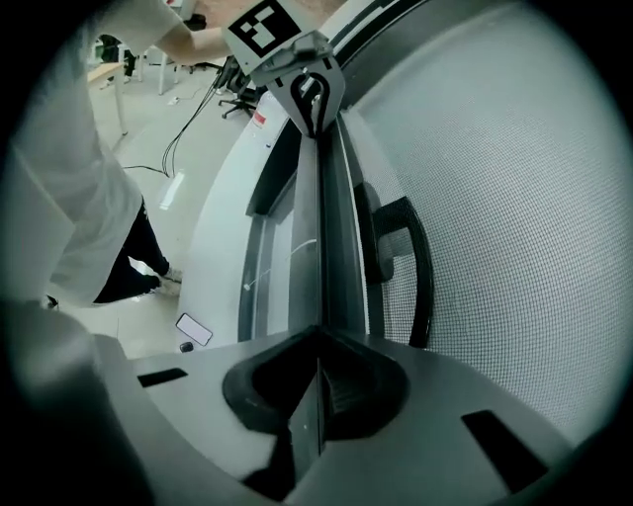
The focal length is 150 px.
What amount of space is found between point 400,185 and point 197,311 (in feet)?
2.883

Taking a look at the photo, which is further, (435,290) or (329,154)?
(329,154)

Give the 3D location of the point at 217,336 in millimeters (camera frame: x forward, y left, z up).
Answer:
(598, 495, -411)

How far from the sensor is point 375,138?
22.1 centimetres

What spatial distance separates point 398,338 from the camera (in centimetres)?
14.1

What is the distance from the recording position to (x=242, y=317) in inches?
26.92

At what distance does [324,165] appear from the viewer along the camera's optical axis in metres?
0.173

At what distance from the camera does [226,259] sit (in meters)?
0.719

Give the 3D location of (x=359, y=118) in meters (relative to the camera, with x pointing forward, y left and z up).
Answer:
(0.265, -0.095, 0.308)

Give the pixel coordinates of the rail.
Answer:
[322,247]

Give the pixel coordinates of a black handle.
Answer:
[401,257]

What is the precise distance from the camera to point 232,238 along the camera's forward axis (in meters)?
0.756

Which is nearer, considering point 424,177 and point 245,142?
point 424,177

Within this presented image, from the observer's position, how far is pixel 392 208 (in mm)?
135

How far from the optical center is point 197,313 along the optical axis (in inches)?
22.56

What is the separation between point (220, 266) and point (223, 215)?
0.285m

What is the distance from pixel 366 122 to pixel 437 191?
0.786ft

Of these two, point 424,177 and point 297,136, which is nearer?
point 424,177

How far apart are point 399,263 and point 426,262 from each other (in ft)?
0.181
